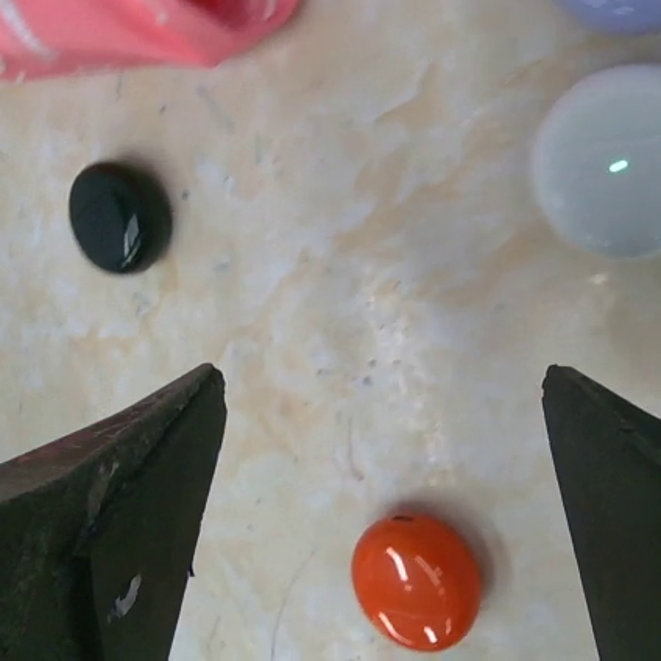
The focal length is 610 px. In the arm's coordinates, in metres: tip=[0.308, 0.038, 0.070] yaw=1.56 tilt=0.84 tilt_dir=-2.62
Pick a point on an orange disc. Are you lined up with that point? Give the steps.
Orange disc: pixel (417, 579)
Spot straight below the gripper: (480, 326)
Gap right in the picture ≈ -0.013 m
Gap up in the picture ≈ -0.087 m
Picture right, in the arm's axes = (cos(yaw), sin(yaw)) = (cos(1.56), sin(1.56)) = (0.011, 1.000)
Picture up, in the arm's axes = (-sin(yaw), cos(yaw)) = (-1.000, 0.011)
Move = gap right · picture right + gap up · picture up = -0.013 · (0.011, 1.000) + (-0.087) · (-1.000, 0.011) = (0.087, -0.014) m
Target = tip + move = (0.308, 0.038) + (0.087, -0.014) = (0.395, 0.024) m
Length of the move = √(0.087² + (-0.014)²) = 0.088 m
Lined up (within 0.02 m)? 0.088 ≥ 0.02, so no
